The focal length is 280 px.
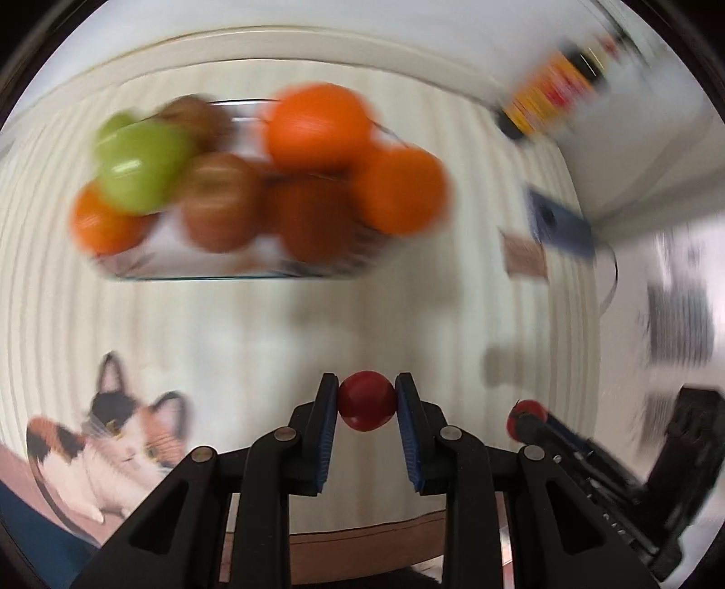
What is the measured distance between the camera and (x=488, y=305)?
25.0 cm

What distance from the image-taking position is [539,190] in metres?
0.296

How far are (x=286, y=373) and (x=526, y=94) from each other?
0.408 metres

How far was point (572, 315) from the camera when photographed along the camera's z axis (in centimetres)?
29.4

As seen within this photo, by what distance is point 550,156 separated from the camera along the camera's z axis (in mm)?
330

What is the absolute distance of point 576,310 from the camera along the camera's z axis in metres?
0.298

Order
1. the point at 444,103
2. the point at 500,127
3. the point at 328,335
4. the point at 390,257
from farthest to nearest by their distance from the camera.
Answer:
the point at 500,127 > the point at 444,103 > the point at 390,257 > the point at 328,335

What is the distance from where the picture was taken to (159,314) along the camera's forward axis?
6.69 inches

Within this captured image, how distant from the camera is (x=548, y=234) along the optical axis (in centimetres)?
28.8

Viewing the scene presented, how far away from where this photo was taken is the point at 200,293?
0.595 ft

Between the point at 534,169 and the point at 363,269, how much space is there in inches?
12.13

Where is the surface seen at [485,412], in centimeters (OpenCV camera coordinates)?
(11.7, 10.1, 23.8)

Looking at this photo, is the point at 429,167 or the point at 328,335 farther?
the point at 328,335

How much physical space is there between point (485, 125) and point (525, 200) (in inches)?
4.63

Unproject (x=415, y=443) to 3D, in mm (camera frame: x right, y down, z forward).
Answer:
(15, 40, 74)

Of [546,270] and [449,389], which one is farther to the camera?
[546,270]

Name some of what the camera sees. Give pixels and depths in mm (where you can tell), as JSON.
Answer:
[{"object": "striped tablecloth", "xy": [317, 326], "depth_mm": 204}, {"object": "small tomato", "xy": [366, 407], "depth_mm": 108}, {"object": "glass dish", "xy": [236, 272]}]

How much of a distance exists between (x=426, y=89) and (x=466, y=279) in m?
0.253
